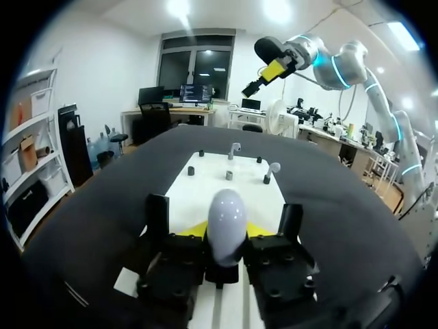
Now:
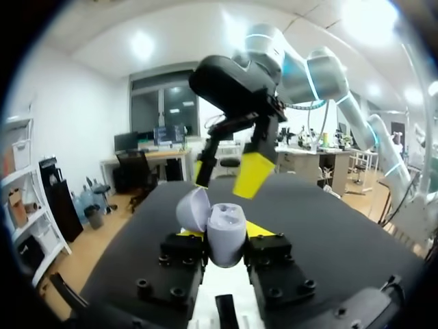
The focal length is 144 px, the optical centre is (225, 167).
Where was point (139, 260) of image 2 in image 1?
[139, 173]
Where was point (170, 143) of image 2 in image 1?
[196, 101]
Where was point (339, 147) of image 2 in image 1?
[361, 143]
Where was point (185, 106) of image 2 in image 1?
[215, 71]
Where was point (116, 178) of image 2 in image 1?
[134, 129]
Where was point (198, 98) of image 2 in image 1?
[230, 65]
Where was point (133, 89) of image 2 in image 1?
[165, 47]
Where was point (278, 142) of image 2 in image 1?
[304, 121]
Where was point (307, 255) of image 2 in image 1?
[325, 204]
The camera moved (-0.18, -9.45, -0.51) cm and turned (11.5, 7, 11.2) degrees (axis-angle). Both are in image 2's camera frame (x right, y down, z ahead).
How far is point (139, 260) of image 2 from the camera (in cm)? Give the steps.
Match in image 1: (139, 173)
Lens distortion: too large to triangulate
Depth ≈ 19.8 cm
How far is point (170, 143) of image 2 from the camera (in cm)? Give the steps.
Match in image 1: (196, 101)
Lens distortion: too large to triangulate
Depth ≈ 214.9 cm
